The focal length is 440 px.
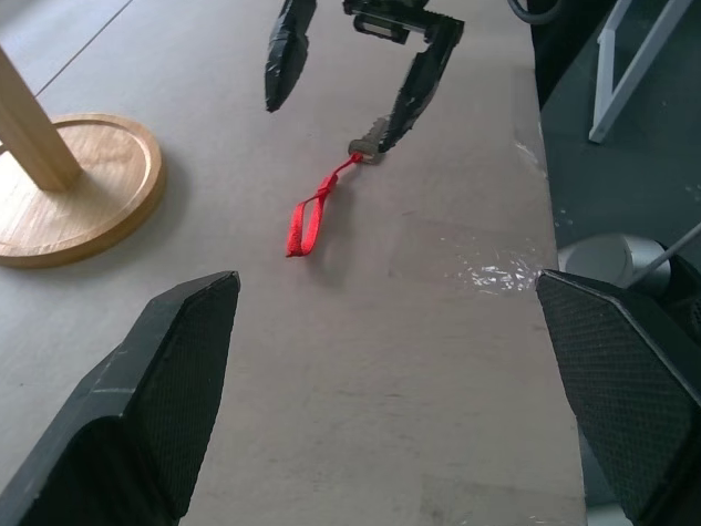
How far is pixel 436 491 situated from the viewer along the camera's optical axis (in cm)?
18.6

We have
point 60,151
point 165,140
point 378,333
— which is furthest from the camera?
point 165,140

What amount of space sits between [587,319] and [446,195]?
0.221 m

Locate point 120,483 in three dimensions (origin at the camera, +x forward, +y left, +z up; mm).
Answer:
(58, 31, -30)

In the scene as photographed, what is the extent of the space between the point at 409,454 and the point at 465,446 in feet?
0.086

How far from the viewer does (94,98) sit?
1.151ft

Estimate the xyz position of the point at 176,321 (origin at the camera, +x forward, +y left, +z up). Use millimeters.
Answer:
(70, 28, -10)

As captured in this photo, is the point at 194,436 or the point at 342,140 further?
the point at 342,140

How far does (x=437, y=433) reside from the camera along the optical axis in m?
0.201

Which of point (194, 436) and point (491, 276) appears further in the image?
point (491, 276)

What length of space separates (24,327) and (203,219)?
11.1cm

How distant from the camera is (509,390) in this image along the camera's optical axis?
8.42 inches

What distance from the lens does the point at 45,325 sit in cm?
22.9

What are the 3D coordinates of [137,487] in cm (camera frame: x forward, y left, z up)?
(6.1, 3.0, -3.2)

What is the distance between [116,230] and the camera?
0.260m

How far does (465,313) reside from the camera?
239 mm

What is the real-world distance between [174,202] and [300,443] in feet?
0.578

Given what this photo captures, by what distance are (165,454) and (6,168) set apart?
12.39 inches

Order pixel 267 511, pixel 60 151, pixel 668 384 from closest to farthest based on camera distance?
pixel 668 384, pixel 267 511, pixel 60 151

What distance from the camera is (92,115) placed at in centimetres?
31.9

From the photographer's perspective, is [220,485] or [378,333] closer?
[220,485]

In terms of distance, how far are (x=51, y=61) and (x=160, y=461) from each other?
1.471 ft

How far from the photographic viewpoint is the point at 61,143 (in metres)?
0.273
